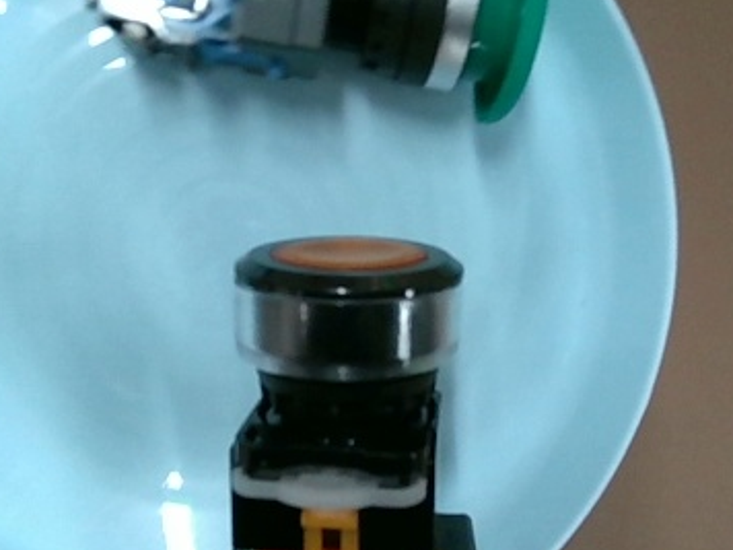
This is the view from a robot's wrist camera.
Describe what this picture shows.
Two push-button switches, one with an orange top and one with a green cap, are on a pale blue plate that rests on a brown surface.

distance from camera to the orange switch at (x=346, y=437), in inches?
4.5

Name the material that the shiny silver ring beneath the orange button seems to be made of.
Shiny metal

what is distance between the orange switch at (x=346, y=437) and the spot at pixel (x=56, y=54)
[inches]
3.9

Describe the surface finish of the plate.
It is smooth and glossy, with bright spots of reflected light.

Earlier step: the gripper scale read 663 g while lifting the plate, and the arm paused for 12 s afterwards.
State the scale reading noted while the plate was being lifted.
663 g

